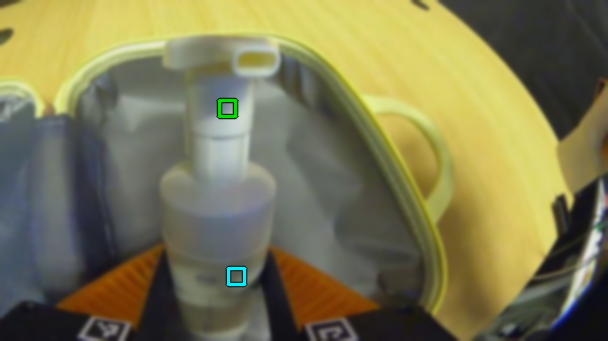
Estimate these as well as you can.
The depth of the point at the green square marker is eight centimetres.
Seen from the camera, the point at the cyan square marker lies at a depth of eleven centimetres.
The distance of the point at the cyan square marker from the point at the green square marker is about eight centimetres.
